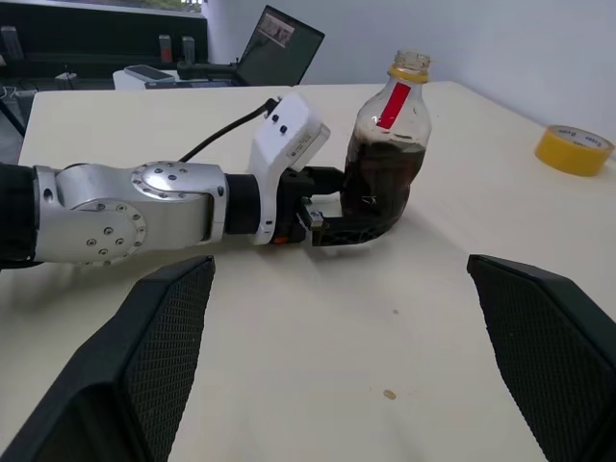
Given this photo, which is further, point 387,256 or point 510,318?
point 387,256

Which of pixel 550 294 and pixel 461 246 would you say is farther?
pixel 461 246

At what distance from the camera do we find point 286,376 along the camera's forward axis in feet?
0.795

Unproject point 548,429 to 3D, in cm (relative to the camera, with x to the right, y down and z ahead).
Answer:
(4.6, 3.8, 7.1)

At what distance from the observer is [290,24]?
99.8 cm

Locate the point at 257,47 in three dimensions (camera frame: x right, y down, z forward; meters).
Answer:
(-0.129, -0.525, 1.077)

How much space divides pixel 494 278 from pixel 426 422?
17.8cm

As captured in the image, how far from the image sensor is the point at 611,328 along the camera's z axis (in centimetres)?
6.4

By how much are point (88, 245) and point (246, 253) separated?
0.124m

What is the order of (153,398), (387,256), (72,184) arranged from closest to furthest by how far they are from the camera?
1. (153,398)
2. (72,184)
3. (387,256)

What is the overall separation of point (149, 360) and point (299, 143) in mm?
223

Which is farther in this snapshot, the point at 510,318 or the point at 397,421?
the point at 397,421

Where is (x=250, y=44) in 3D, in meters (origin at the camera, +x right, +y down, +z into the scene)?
(-0.152, -0.546, 1.104)

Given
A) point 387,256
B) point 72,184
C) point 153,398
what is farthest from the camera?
point 387,256

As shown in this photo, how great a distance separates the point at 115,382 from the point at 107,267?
0.264 metres

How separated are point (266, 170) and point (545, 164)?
49.2cm

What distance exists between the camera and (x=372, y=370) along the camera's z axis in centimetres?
25.4

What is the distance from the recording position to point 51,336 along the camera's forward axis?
0.241 meters

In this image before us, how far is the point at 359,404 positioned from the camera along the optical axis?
0.768 feet

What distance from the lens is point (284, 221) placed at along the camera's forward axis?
305 mm

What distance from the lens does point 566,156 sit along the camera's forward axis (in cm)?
53.9

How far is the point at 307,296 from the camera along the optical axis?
297 mm

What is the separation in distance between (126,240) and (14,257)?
0.062 metres
